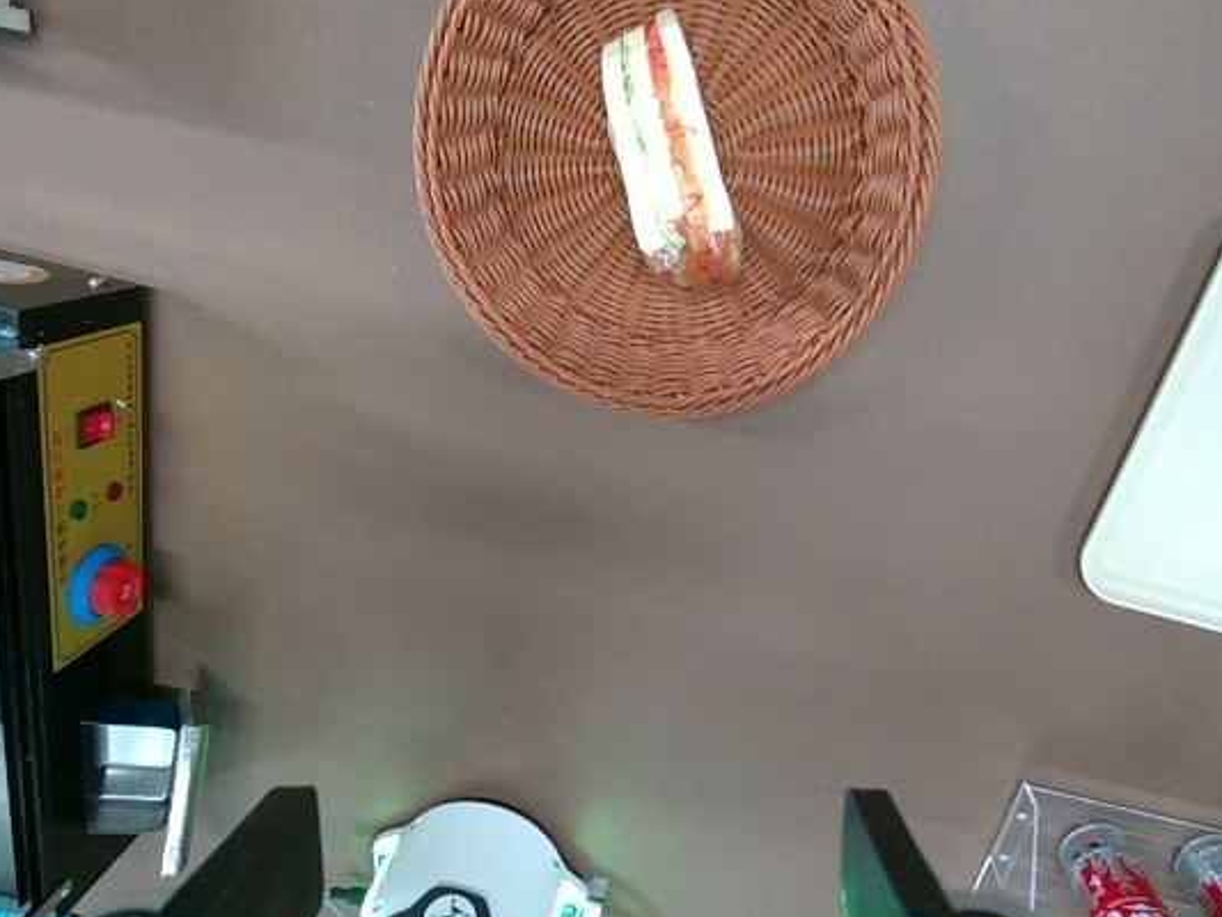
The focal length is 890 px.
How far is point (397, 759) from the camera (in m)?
0.739
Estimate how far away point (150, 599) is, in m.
0.709
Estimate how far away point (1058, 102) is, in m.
0.507
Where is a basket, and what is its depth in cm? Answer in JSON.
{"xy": [815, 67], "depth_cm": 50.4}
